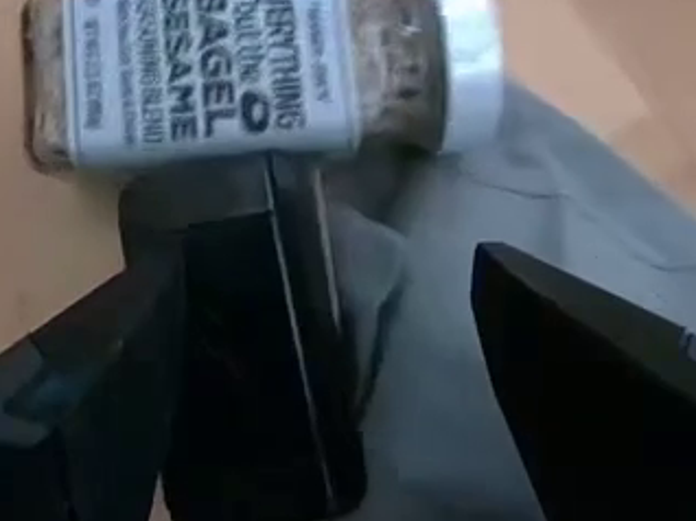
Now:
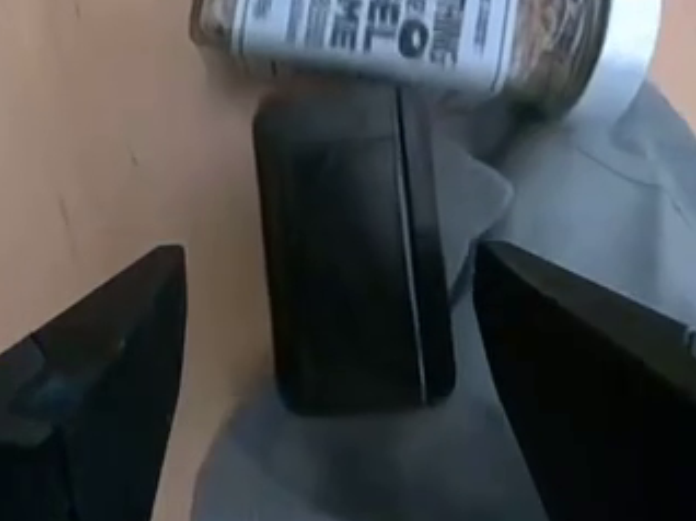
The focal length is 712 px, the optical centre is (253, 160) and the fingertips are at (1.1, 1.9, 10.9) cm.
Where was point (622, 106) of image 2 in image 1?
[492, 120]
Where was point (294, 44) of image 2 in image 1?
[134, 147]
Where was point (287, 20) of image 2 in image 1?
[122, 125]
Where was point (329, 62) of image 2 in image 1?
[175, 156]
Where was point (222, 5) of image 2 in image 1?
[54, 126]
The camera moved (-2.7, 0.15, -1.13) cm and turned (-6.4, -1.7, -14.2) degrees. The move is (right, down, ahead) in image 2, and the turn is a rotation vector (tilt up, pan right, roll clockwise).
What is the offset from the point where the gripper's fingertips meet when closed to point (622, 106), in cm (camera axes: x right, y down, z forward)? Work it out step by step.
Same point in image 1: (492, 120)
Lens distortion: small
Corrected for the turn = (492, 120) rotated by (6.4, 1.7, 14.2) degrees = (530, 103)
Shift in x = 530 - 622 = -92 px
Pixels from centre = 530 - 253 = 277 px
Depth = (focal length * move right - pixels from centre * move ahead) / shift = (712 * (-2.7) - 277 * (-1.13)) / (-92) = (-1922.4 - (-313.01)) / (-92) = -1609.39 / (-92) = 17.5 cm
Right of the camera = (x - centre x) * depth / focal length = (622 - 253) * 17.5 / 712 = 9.1 cm
Down from the camera = (y - centre y) * depth / focal length = (106 - 160) * 17.5 / 712 = -1.3 cm
Offset = (right, down, depth) - fingertips = (9.1, -1.3, 17.5) - (1.1, 1.9, 10.9) = (8.0, -3.2, 6.6) cm
Between the fingers? no
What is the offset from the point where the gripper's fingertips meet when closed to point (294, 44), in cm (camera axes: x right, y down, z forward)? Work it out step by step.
Same point in image 1: (134, 147)
Lens distortion: small
Corrected for the turn = (134, 147) rotated by (6.4, 1.7, 14.2) degrees = (171, 41)
Shift in x = 171 - 294 = -123 px
Pixels from centre = 171 - 253 = -82 px
Depth = (focal length * move right - pixels from centre * move ahead) / shift = (712 * (-2.7) - (-82) * (-1.13)) / (-123) = (-1922.4 - 92.66) / (-123) = -2015.06 / (-123) = 16.4 cm
Right of the camera = (x - centre x) * depth / focal length = (294 - 253) * 16.4 / 712 = 0.9 cm
Down from the camera = (y - centre y) * depth / focal length = (44 - 160) * 16.4 / 712 = -2.7 cm
Offset = (right, down, depth) - fingertips = (0.9, -2.7, 16.4) - (1.1, 1.9, 10.9) = (-0.2, -4.6, 5.5) cm
Between the fingers? no
